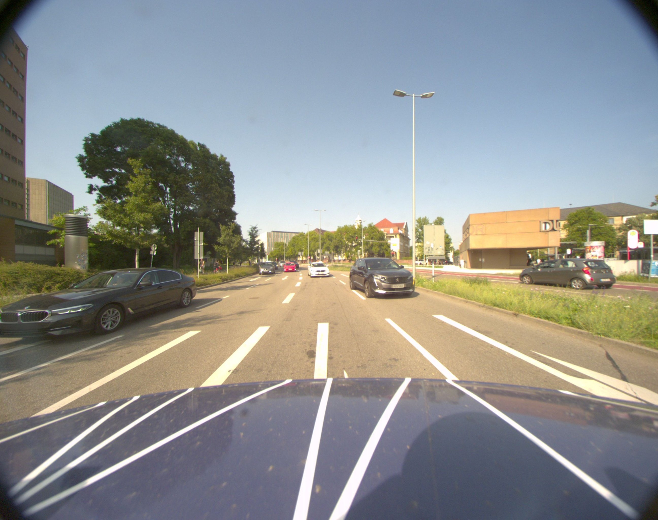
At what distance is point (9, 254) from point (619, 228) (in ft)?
442

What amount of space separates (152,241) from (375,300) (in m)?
10.3

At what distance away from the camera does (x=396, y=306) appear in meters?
8.03

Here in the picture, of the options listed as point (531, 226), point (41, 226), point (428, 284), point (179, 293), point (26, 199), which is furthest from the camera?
point (26, 199)

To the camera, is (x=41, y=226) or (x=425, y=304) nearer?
(x=425, y=304)

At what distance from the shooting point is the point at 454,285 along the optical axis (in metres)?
10.6

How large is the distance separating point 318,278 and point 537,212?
92.4 ft

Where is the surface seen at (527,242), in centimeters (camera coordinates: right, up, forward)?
(2440, 243, 2859)

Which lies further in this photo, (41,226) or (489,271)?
(489,271)

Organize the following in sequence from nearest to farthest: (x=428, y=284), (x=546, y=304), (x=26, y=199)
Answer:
(x=546, y=304) → (x=428, y=284) → (x=26, y=199)

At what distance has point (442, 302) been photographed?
27.8ft

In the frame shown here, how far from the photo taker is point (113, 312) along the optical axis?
538cm

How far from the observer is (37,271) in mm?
11702

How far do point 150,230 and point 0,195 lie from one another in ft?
153

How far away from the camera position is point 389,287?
29.9 feet

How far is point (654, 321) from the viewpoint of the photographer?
4.12 m

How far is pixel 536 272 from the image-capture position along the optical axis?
12714 millimetres

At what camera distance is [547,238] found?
27719 mm

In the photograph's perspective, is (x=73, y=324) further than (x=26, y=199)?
No

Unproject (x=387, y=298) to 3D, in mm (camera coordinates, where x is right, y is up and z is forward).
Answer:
(2383, -1500, 9659)

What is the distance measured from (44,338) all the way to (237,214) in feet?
101

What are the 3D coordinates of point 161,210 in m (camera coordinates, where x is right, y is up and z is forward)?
(-8.16, 2.52, 11.17)

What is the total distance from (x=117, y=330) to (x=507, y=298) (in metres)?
10.1
